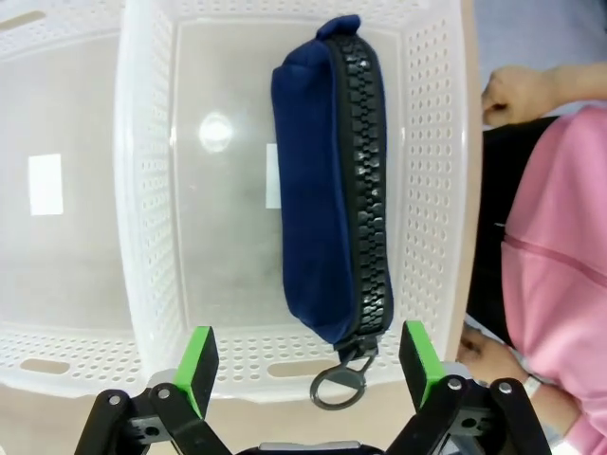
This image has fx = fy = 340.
<question>Work out whether the spot at pixel (61, 333) or the navy zippered pouch at pixel (318, 190) is the more distant one.</question>
<answer>the spot at pixel (61, 333)</answer>
<question>Between the spot at pixel (593, 147) and the spot at pixel (371, 232), which is further from where the shot was taken?</question>
<answer>the spot at pixel (593, 147)</answer>
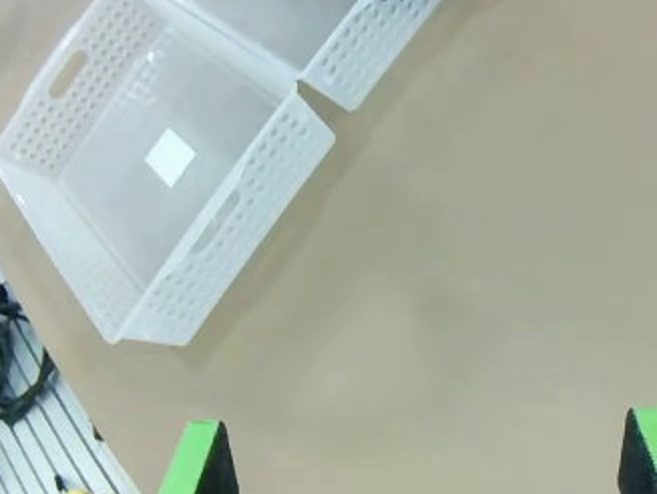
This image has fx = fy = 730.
<question>Work out whether the spot at pixel (559, 187) or the spot at pixel (340, 266) is the more distant one.</question>
<answer>the spot at pixel (340, 266)</answer>
